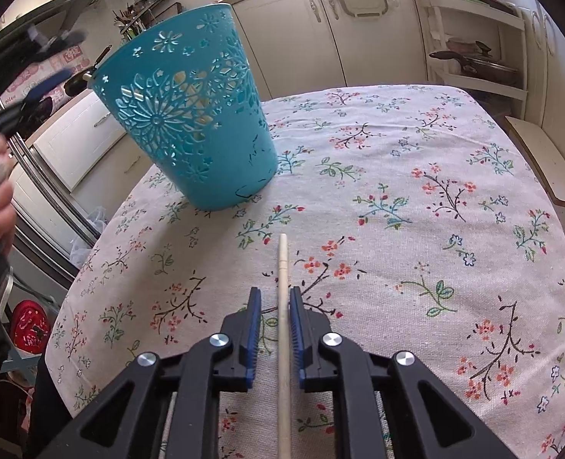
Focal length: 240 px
Do you think the spot at pixel (409, 406) or the spot at pixel (298, 437) is closer to the camera? Reply in plain English. -> Out of the spot at pixel (409, 406) and the spot at pixel (298, 437), closest to the camera is the spot at pixel (409, 406).
Estimate the camera's range to the spot at pixel (207, 294). Reply in plain English. -> The scene depth at the spot at pixel (207, 294) is 15.6 cm.
Guess how far the spot at pixel (313, 218) is from the lens. Reply in plain English. -> The estimated depth of the spot at pixel (313, 218) from the camera is 17.1 cm.
Relative to the camera, is the spot at pixel (440, 202) nearer than the spot at pixel (360, 104)? Yes or no? -> Yes.
how far away is the spot at pixel (232, 244) from the camera in this shot
Reply in plain English. -> Relative to the camera, the spot at pixel (232, 244) sits at a depth of 18.0 cm.
The spot at pixel (360, 104) to the spot at pixel (313, 218), how far? Reply in plain English. -> The real-world distance between the spot at pixel (360, 104) and the spot at pixel (313, 218) is approximately 20.2 cm.
